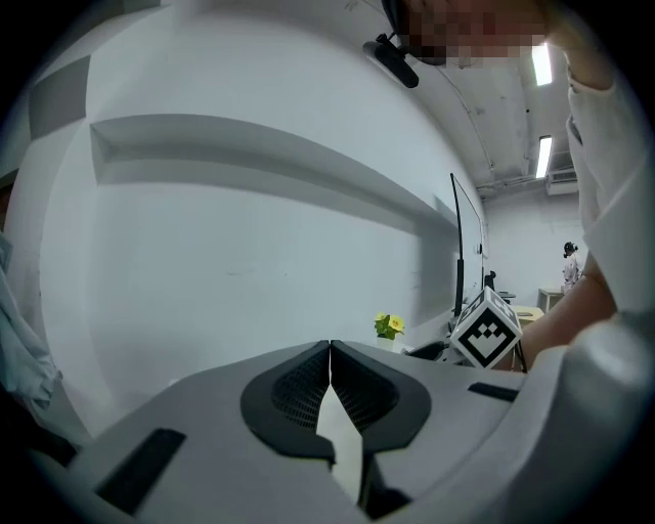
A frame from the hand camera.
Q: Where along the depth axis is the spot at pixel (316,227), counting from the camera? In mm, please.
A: 629 mm
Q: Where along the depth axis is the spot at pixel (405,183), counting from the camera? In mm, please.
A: 755 mm
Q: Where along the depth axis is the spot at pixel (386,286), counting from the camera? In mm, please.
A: 843 mm
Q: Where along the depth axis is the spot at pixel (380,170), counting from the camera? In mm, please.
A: 638 mm
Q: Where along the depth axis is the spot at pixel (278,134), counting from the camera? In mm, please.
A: 415 mm
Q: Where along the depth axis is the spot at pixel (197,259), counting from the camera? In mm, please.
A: 402 mm
